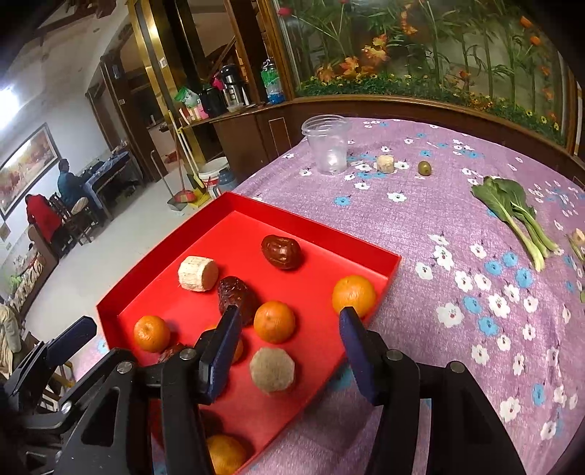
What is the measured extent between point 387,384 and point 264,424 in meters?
0.114

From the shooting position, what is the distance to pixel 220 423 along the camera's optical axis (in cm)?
12.9

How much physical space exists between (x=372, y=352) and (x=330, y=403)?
87 millimetres

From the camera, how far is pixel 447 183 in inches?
10.68

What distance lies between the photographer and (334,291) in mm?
170

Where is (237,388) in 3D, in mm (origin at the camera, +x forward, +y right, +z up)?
(149, -40, -106)

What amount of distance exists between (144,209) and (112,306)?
2782 mm

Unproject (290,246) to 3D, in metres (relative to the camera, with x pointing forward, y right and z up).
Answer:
(0.206, 0.002, 0.005)

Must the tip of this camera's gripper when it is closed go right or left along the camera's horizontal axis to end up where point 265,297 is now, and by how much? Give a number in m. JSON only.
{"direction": "left", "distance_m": 0.023}

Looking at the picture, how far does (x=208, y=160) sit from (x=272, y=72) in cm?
111.9

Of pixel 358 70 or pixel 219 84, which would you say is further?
pixel 219 84

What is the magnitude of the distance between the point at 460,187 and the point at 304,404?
348mm

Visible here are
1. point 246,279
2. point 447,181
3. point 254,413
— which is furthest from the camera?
point 447,181

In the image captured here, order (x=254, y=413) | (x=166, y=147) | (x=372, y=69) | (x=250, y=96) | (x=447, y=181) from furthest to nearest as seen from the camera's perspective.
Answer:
(x=166, y=147), (x=250, y=96), (x=372, y=69), (x=447, y=181), (x=254, y=413)

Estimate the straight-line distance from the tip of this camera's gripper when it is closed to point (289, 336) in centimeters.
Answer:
4.6

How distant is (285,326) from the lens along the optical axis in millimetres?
160

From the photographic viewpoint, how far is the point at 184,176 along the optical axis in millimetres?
2245

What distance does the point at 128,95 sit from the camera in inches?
81.60

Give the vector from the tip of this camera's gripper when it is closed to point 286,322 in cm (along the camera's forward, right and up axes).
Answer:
(3.2, -0.3, -1.6)

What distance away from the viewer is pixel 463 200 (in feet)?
0.786

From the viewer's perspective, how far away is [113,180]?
2763mm

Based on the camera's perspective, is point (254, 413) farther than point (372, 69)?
No

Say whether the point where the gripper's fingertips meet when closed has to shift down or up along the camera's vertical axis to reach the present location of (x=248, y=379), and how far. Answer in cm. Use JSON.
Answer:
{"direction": "down", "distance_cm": 6.3}

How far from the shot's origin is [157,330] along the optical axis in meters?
0.168

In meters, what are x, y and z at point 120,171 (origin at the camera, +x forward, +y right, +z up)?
(2.662, -2.677, 1.285)

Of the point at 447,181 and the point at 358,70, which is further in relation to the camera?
the point at 358,70

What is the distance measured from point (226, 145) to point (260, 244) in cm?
154.9
